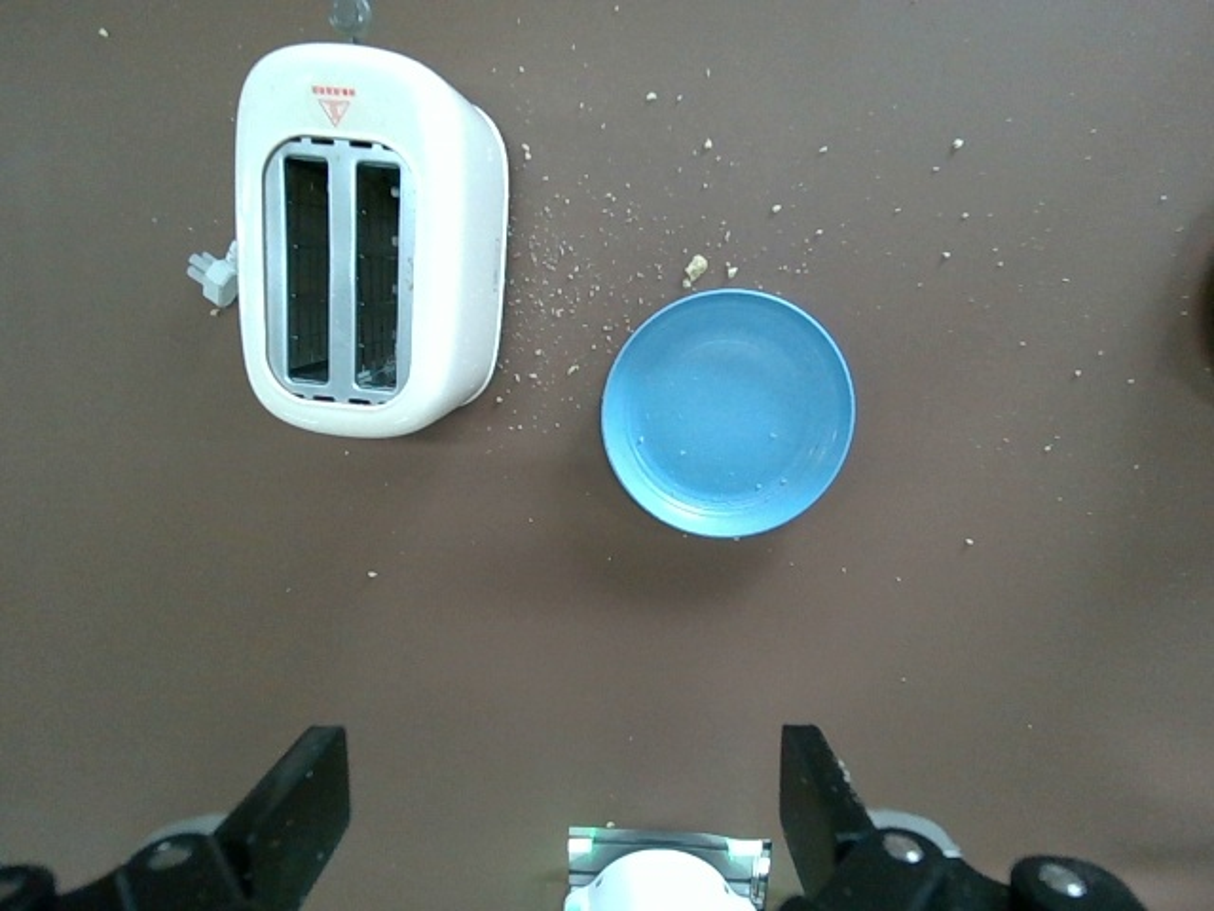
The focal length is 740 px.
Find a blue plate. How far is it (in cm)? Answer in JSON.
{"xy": [731, 397], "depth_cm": 59.0}
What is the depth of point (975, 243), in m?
0.558
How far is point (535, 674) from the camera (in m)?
0.664
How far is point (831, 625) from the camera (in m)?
0.642
